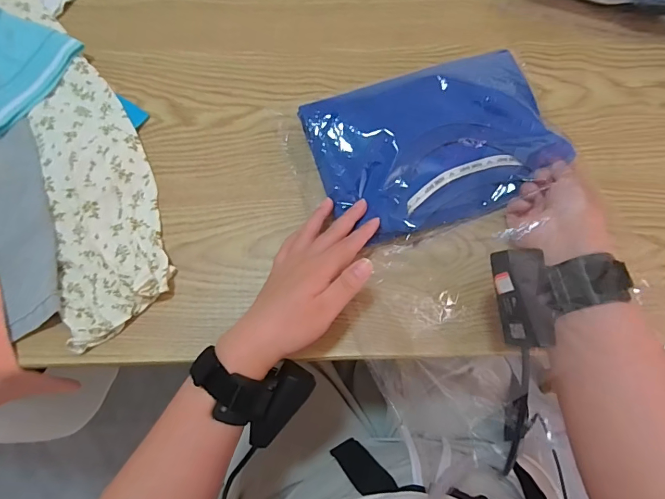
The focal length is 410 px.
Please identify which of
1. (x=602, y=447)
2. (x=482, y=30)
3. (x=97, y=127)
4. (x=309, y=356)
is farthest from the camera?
(x=482, y=30)

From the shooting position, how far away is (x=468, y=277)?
1.265ft

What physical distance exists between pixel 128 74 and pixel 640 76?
58.6 centimetres

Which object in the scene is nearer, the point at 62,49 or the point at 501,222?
the point at 501,222

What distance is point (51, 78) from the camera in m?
0.452

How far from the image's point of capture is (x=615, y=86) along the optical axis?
455 mm

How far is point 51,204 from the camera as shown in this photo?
1.303ft

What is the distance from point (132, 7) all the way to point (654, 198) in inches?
25.27

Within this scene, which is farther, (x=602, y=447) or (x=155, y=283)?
(x=155, y=283)

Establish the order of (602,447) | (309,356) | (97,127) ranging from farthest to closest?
(97,127) → (309,356) → (602,447)

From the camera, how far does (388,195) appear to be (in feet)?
1.234

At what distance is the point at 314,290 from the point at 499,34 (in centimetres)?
39.0

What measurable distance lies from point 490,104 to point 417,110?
0.228ft

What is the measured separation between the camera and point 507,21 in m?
0.490

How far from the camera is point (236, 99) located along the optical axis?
0.463 metres

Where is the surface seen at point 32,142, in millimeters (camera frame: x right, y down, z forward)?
(-309, -110, 417)

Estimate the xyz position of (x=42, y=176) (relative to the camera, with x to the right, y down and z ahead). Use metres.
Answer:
(-0.287, -0.072, 0.402)

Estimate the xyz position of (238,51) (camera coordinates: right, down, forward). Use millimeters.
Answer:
(-114, -239, 491)

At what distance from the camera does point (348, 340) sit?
0.367 metres

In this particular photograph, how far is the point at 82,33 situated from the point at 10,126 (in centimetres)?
14.9

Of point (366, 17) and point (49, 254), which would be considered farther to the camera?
point (366, 17)

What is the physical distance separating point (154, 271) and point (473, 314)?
0.297 m

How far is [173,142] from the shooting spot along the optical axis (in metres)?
0.439
